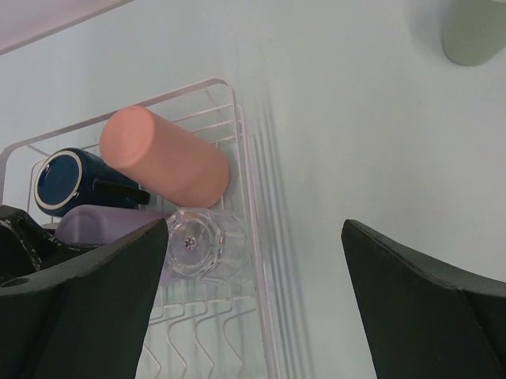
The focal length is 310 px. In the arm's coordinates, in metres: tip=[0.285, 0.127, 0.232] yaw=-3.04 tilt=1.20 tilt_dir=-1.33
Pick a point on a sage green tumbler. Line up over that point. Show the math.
Sage green tumbler: at (475, 27)
Spot straight below the gripper: (319, 258)
Offset right in the picture ~ 0.165 m
Offset up in the picture ~ 0.201 m
Picture right, in the arm's axes = (cos(yaw), sin(yaw)) = (cos(-3.04), sin(-3.04)) = (-0.995, -0.101)
Picture up, in the arm's axes = (-sin(yaw), cos(yaw)) = (0.101, -0.995)
Move = offset right * picture right + offset up * picture up = 0.165 * (-0.995, -0.101) + 0.201 * (0.101, -0.995) = (-0.144, -0.217) m
New position = tip + move = (0.285, 0.127) + (-0.144, -0.217) = (0.141, -0.090) m
Length of the move = sqrt((-0.144)**2 + (-0.217)**2) = 0.260 m
Already lined up (within 0.02 m)? 0.260 >= 0.02, so no
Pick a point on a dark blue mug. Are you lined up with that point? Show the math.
Dark blue mug: at (74, 178)
Spot straight below the gripper: (319, 258)
Offset right in the picture ~ -0.246 m
Offset up in the picture ~ 0.084 m
Picture right, in the arm's axes = (cos(yaw), sin(yaw)) = (cos(-3.04), sin(-3.04)) = (-0.995, -0.101)
Picture up, in the arm's axes = (-sin(yaw), cos(yaw)) = (0.101, -0.995)
Move = offset right * picture right + offset up * picture up = -0.246 * (-0.995, -0.101) + 0.084 * (0.101, -0.995) = (0.253, -0.059) m
New position = tip + move = (0.285, 0.127) + (0.253, -0.059) = (0.538, 0.068) m
Length of the move = sqrt(0.253**2 + (-0.059)**2) = 0.260 m
Lined up (within 0.02 m)? 0.260 >= 0.02, so no
